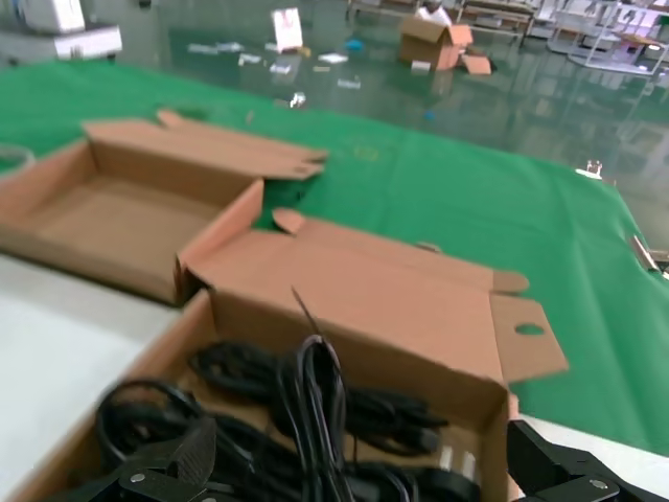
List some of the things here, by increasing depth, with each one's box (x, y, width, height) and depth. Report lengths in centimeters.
black cable bundle: [277, 335, 77, 167], 24.1 cm
black cable bundle: [190, 341, 257, 115], 29.0 cm
open brown cardboard box: [10, 209, 557, 293], 34.2 cm
open brown cardboard box: [0, 112, 326, 191], 50.3 cm
green cloth: [0, 62, 669, 392], 58.1 cm
open brown cardboard box: [398, 16, 74, 54], 386.1 cm

